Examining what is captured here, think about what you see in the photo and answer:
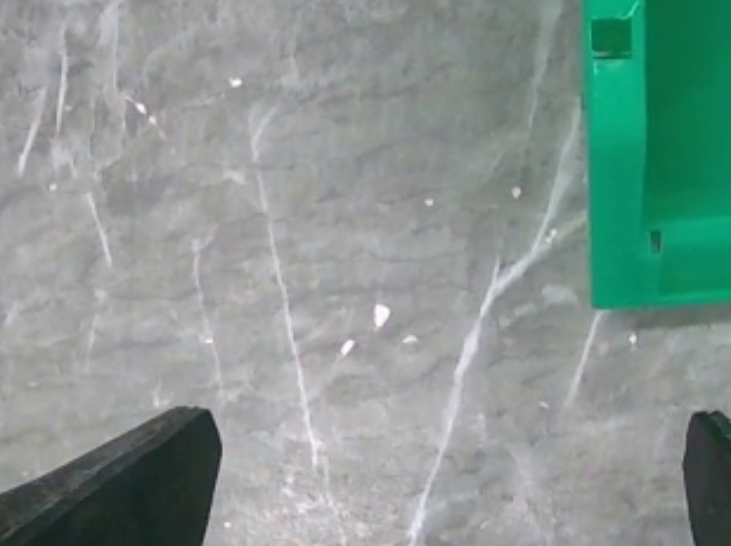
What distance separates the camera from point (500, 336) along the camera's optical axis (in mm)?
247

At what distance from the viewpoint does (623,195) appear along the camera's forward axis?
0.177 m

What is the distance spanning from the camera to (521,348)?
9.68 inches

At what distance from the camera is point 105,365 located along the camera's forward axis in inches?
10.64

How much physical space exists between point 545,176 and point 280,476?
0.112 m

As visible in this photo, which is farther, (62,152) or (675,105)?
(62,152)

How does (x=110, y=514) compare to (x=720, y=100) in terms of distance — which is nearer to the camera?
(x=110, y=514)

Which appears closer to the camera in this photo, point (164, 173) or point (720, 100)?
point (720, 100)

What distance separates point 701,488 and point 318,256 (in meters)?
0.142

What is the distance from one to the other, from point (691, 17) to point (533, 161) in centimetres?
5.3

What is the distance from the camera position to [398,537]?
10.27 inches

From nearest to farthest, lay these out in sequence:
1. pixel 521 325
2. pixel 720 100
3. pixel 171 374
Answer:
1. pixel 720 100
2. pixel 521 325
3. pixel 171 374

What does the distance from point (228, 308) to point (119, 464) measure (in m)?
0.145

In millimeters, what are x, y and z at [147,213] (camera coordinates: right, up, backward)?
(-58, 16, -261)

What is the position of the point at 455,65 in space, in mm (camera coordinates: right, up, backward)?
(23, 53, -239)

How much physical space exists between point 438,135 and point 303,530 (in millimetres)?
118

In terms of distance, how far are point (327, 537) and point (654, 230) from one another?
133mm

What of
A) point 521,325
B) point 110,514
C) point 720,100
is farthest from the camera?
point 521,325

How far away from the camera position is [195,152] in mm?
256

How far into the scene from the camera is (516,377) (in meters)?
0.247

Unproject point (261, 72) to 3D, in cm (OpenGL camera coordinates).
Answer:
(-2.6, 5.2, -24.9)

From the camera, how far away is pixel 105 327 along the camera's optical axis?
269 millimetres

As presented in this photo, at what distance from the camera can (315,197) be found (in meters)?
0.251
